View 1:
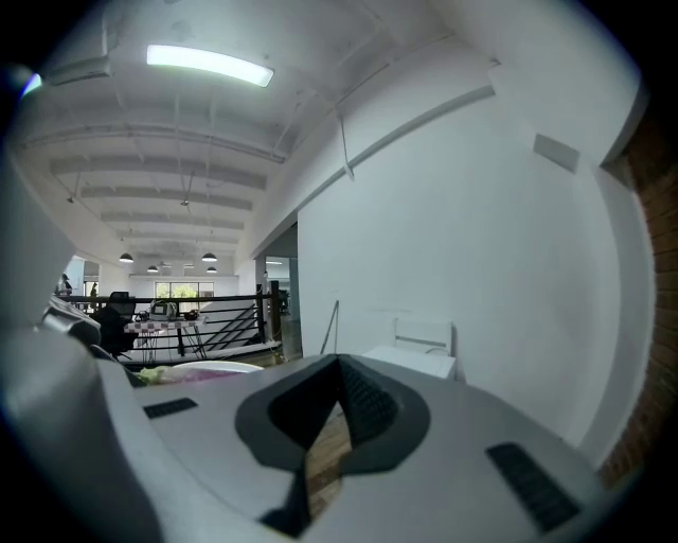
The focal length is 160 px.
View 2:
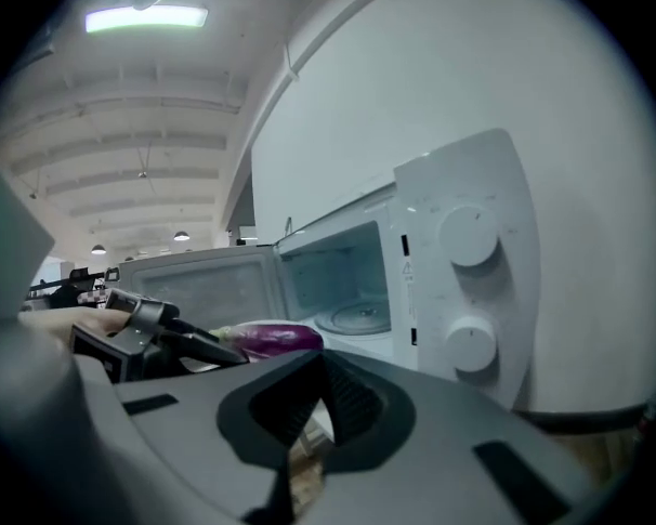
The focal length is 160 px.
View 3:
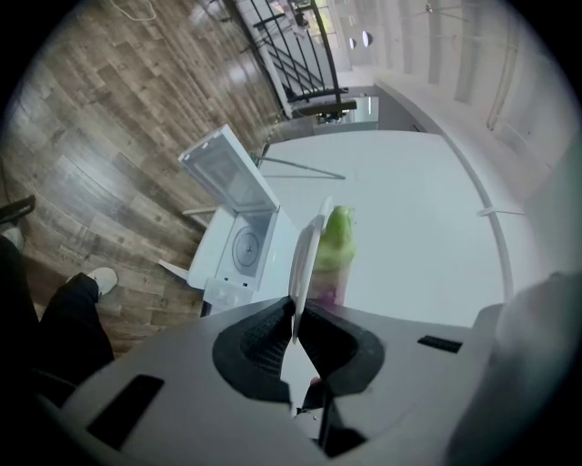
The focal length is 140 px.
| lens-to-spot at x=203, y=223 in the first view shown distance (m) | 4.6 |
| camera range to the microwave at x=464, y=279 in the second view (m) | 0.1 |
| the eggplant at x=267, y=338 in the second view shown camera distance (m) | 0.2 |
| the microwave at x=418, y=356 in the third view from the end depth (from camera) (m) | 0.7 |
